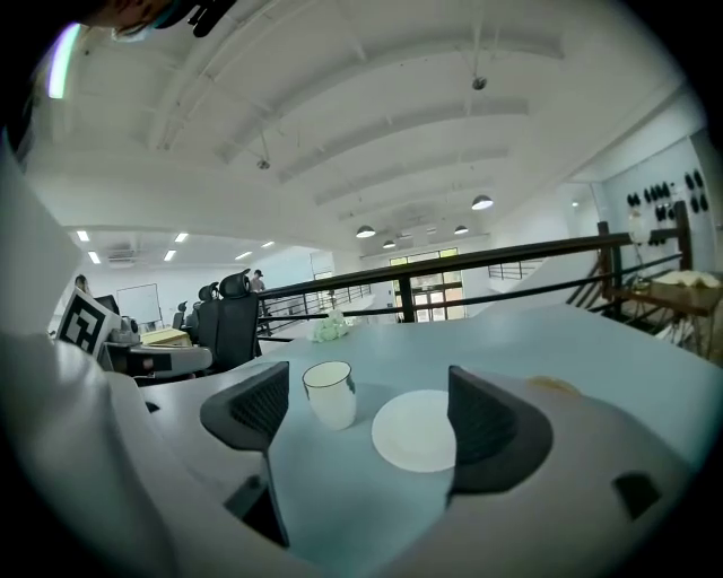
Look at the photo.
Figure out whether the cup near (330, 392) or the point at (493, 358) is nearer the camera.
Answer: cup near (330, 392)
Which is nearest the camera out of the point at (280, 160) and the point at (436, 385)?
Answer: point at (436, 385)
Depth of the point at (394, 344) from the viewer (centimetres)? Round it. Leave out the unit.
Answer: 53
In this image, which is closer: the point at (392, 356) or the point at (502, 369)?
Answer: point at (502, 369)
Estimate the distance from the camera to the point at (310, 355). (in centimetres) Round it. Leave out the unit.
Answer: 55
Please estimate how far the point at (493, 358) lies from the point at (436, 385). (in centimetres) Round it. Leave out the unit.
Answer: 16
